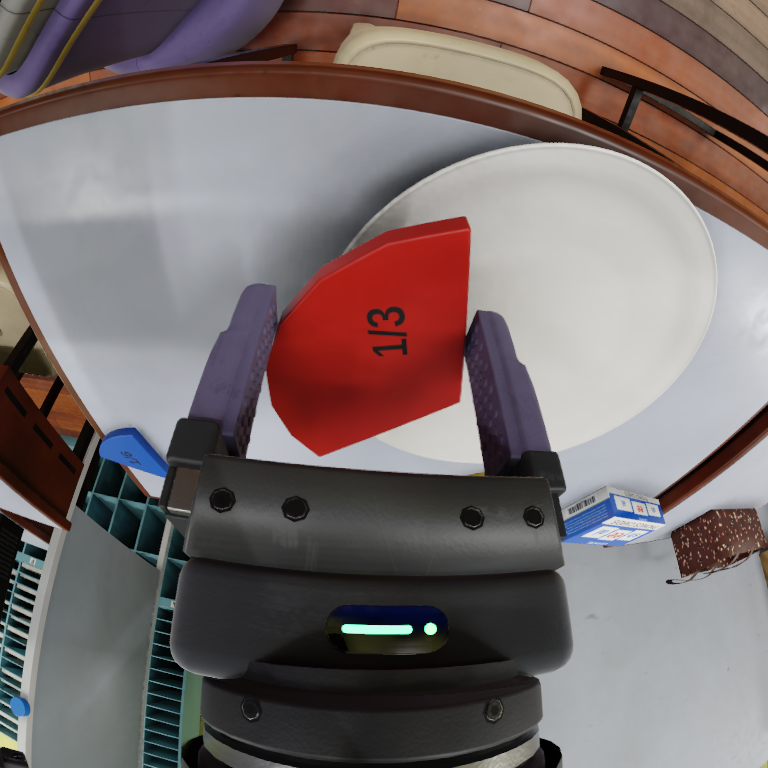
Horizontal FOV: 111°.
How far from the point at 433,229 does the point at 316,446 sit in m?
0.114

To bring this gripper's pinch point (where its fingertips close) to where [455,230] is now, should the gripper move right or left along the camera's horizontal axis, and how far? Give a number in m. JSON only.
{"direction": "right", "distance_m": 0.021}

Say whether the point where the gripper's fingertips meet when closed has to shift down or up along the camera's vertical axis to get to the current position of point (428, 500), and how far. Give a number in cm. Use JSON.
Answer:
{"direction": "down", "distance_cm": 4.4}

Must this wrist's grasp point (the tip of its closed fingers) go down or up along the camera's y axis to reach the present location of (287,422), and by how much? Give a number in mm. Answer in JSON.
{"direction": "down", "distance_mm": 39}

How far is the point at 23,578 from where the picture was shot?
1.234m

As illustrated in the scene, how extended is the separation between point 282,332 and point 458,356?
0.059 metres

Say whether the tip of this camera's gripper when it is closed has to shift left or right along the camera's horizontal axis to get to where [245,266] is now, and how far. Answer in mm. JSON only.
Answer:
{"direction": "left", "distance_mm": 57}

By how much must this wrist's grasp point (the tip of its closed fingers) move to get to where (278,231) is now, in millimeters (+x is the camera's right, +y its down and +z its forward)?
(-40, -39, 20)

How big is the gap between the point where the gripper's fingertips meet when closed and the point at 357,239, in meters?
0.028

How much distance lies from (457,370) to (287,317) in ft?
0.199

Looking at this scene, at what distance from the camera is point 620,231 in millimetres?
133

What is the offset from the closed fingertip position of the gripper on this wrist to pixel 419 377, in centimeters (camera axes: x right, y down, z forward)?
(1.5, 2.0, 1.2)

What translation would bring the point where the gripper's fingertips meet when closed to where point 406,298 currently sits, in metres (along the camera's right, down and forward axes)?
(0.009, -0.002, -0.015)

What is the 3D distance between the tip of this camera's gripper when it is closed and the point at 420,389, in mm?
34

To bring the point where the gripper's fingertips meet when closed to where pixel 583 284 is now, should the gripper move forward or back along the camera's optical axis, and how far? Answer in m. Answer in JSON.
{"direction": "forward", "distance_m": 0.030}

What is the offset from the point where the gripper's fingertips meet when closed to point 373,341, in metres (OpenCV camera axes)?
(-0.001, 0.009, -0.002)

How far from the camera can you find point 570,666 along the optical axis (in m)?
0.523

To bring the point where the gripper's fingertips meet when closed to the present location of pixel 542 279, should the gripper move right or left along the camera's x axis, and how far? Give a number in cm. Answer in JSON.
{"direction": "right", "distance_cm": 7.1}

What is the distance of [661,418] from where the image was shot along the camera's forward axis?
9.96 inches

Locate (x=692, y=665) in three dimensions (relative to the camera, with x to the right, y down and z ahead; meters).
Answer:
(0.652, 0.595, 0.506)
